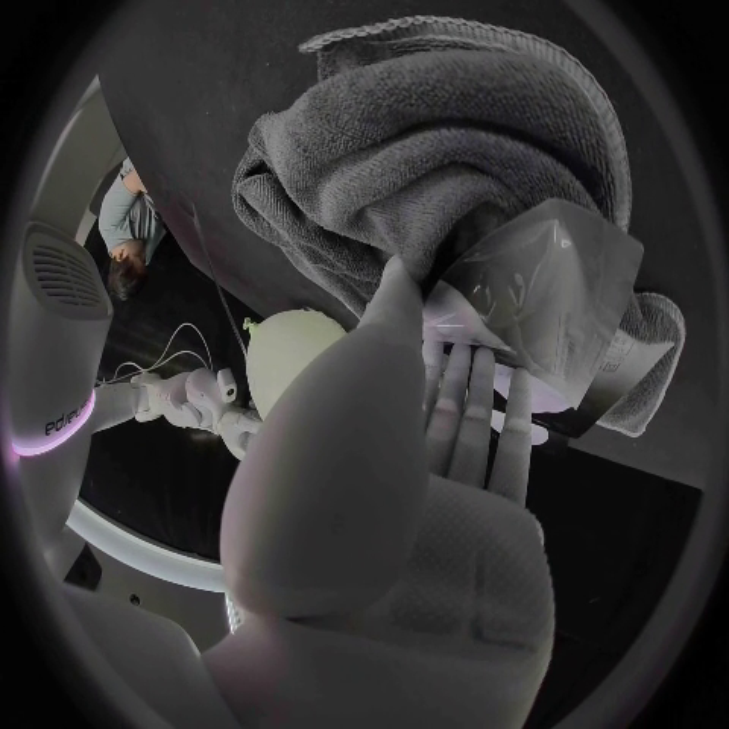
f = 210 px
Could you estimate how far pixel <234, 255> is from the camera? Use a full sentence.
Seen from the camera, pixel <234, 255> lies at a depth of 25.5cm.
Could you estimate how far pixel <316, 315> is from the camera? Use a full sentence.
Seen from the camera, pixel <316, 315> lies at a depth of 26.5cm.
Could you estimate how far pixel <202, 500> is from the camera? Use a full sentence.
Seen from the camera, pixel <202, 500> lies at a depth of 103.3cm.
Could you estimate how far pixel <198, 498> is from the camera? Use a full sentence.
Seen from the camera, pixel <198, 498> lies at a depth of 101.3cm.
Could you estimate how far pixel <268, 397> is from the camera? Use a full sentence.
Seen from the camera, pixel <268, 397> lies at a depth of 23.8cm.
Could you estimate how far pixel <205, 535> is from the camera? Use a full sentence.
Seen from the camera, pixel <205, 535> lies at a depth of 105.5cm.
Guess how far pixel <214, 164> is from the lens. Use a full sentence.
From the lens, pixel <214, 164> is about 10.2cm away.
